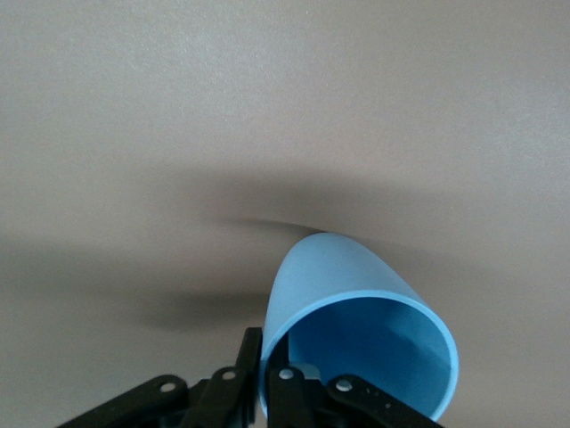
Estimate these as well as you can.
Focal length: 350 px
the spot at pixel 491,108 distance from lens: 0.22 m
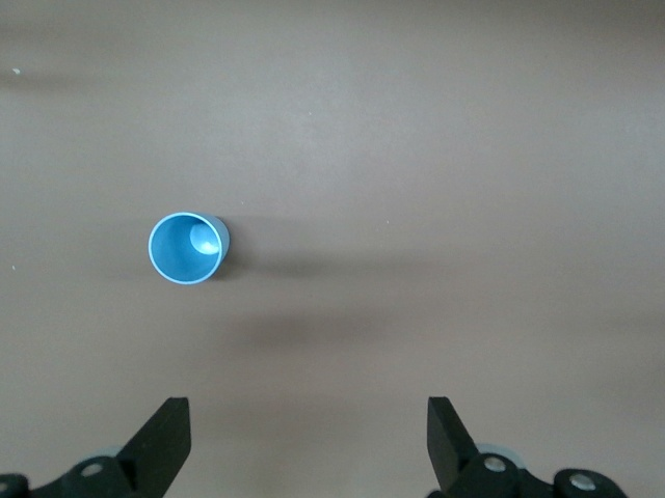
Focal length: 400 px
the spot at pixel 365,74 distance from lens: 0.52 m
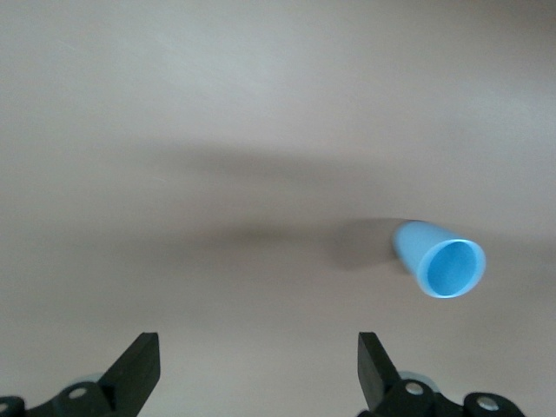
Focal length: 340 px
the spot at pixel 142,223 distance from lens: 0.46 m
